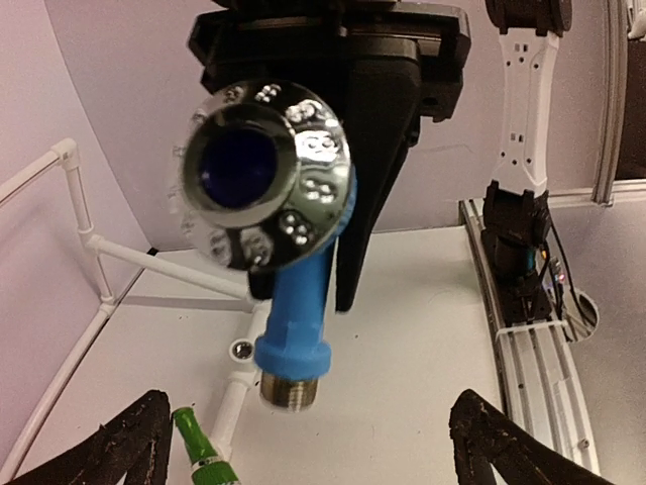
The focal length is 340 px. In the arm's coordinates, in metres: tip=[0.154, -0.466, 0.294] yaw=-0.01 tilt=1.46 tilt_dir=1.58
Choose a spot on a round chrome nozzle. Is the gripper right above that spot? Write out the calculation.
Round chrome nozzle: pixel (264, 174)
Spot straight below the gripper: (315, 410)
Error right in the image ≈ 0.008 m (measured parallel to the ground, though from here the point appears left of the landing spot)
Error up in the image ≈ 0.003 m
Image right, in the arm's axes = (cos(yaw), sin(yaw)) = (cos(-0.01), sin(-0.01)) = (1.000, -0.010)
Image up, in the arm's axes = (-sin(yaw), cos(yaw)) = (0.010, 1.000)
Move = error right * image right + error up * image up = 0.008 * (1.000, -0.010) + 0.003 * (0.010, 1.000) = (0.008, 0.003) m
New position = tip + move = (0.154, -0.466) + (0.008, 0.003) = (0.162, -0.463) m
Distance to move = sqrt(0.008^2 + 0.003^2) = 0.009 m
Lined up (within 0.02 m)? 0.009 < 0.02, so yes
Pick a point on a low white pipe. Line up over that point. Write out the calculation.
Low white pipe: pixel (238, 389)
Spot straight below the gripper: (315, 410)
Error right in the image ≈ -0.160 m
Error up in the image ≈ 0.187 m
Image right, in the arm's axes = (cos(yaw), sin(yaw)) = (cos(-0.01), sin(-0.01)) = (1.000, -0.010)
Image up, in the arm's axes = (-sin(yaw), cos(yaw)) = (0.010, 1.000)
Move = error right * image right + error up * image up = -0.160 * (1.000, -0.010) + 0.187 * (0.010, 1.000) = (-0.158, 0.189) m
New position = tip + move = (0.154, -0.466) + (-0.158, 0.189) = (-0.004, -0.277) m
Distance to move = sqrt((-0.158)^2 + 0.189^2) = 0.246 m
Lined up to begin with (within 0.02 m)? 0.246 >= 0.02, so no
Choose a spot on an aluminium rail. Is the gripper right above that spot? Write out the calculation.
Aluminium rail: pixel (545, 354)
Spot straight below the gripper: (315, 410)
Error right in the image ≈ 0.224 m
Error up in the image ≈ 0.157 m
Image right, in the arm's axes = (cos(yaw), sin(yaw)) = (cos(-0.01), sin(-0.01)) = (1.000, -0.010)
Image up, in the arm's axes = (-sin(yaw), cos(yaw)) = (0.010, 1.000)
Move = error right * image right + error up * image up = 0.224 * (1.000, -0.010) + 0.157 * (0.010, 1.000) = (0.226, 0.155) m
New position = tip + move = (0.154, -0.466) + (0.226, 0.155) = (0.380, -0.311) m
Distance to move = sqrt(0.226^2 + 0.155^2) = 0.274 m
Lined up (within 0.02 m)? 0.274 >= 0.02, so no
